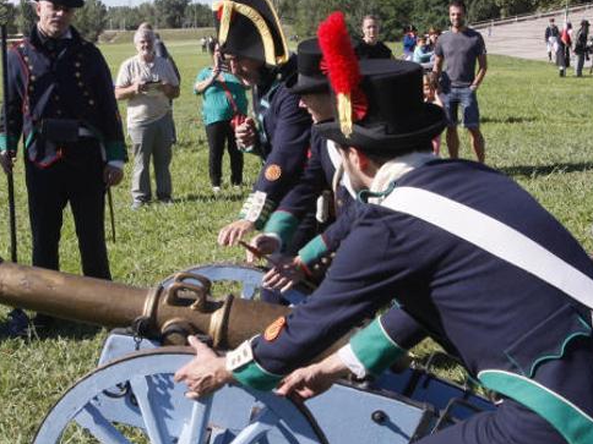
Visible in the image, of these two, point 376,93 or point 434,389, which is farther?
point 434,389

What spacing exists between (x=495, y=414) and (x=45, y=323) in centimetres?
409

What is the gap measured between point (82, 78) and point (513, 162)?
7566 mm

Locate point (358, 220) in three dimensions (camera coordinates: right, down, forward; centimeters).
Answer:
(16, 0, 234)

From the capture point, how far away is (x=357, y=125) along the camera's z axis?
2.36 meters

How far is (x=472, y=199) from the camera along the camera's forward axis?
2237 mm

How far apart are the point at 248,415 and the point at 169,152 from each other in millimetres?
7161

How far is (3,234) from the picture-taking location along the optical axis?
8878 millimetres

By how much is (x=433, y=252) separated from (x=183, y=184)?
29.8ft

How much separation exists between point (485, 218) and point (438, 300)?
0.24 meters

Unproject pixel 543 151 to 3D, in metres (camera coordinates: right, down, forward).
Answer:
(3.40, -0.98, 12.79)

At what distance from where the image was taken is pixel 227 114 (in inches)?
408

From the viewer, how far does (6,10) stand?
16.9ft

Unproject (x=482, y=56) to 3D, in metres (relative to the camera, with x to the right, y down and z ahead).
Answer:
(2.26, -2.01, 11.28)

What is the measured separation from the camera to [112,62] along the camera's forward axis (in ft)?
146

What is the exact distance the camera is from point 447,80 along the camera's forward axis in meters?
11.3

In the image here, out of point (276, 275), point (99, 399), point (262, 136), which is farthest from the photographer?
point (262, 136)

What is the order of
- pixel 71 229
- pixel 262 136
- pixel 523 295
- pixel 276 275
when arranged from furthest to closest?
pixel 71 229 → pixel 262 136 → pixel 276 275 → pixel 523 295

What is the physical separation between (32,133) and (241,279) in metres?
1.78

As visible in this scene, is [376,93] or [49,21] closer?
[376,93]

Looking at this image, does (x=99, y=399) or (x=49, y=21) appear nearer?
(x=99, y=399)

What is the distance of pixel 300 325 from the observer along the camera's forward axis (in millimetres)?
2446

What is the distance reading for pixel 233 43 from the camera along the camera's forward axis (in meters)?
4.27
